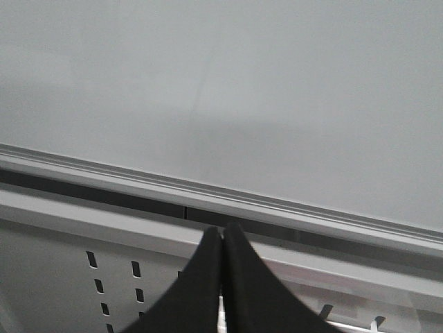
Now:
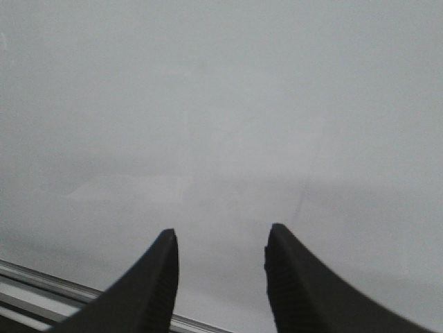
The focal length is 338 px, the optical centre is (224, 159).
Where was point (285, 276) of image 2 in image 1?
on the gripper
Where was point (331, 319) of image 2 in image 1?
on the gripper
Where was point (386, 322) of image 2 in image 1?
on the gripper
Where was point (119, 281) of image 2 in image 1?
on the gripper
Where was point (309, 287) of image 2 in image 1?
on the gripper
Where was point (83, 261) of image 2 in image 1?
out of view
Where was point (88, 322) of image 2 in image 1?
on the gripper
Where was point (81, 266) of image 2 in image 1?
out of view
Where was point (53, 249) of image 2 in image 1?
out of view
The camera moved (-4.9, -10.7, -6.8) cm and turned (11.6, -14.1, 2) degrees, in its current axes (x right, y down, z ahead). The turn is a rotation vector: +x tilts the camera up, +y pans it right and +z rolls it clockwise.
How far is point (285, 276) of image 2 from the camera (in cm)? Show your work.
Same point in image 1: it moves with the camera, so can't triangulate
Estimated depth ≈ 9.3 cm
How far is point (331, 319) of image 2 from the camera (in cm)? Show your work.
Same point in image 1: it moves with the camera, so can't triangulate
Estimated depth ≈ 6.4 cm
